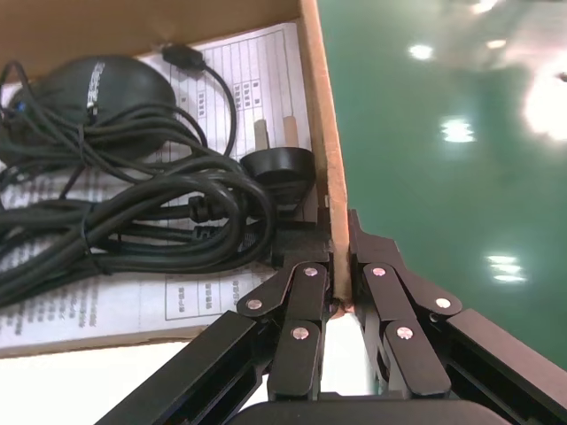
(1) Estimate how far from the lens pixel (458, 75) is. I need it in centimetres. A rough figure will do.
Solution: It's about 63 cm away.
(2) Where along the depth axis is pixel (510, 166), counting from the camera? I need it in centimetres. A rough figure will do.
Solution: Estimated at 54 cm.
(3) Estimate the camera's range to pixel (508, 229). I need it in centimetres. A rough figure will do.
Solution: Approximately 50 cm.
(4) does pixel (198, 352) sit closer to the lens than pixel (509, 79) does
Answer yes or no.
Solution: Yes.
